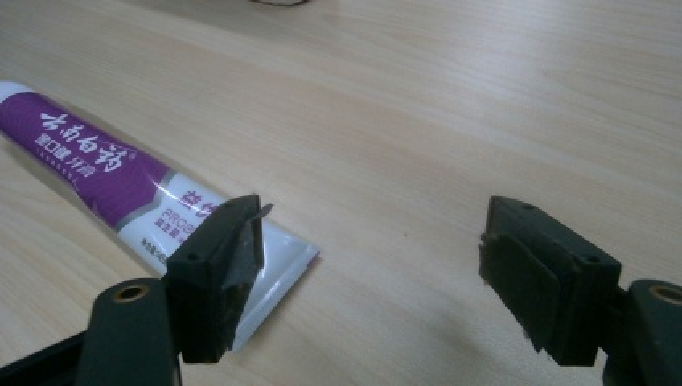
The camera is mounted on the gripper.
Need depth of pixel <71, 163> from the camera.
15.3 centimetres from the camera.

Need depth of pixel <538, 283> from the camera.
7.3 centimetres from the camera.

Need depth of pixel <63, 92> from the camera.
22.7 centimetres from the camera.

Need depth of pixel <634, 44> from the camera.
20.3 centimetres from the camera.

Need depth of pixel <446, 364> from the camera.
12.0 centimetres from the camera.

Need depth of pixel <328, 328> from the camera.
13.0 centimetres from the camera.

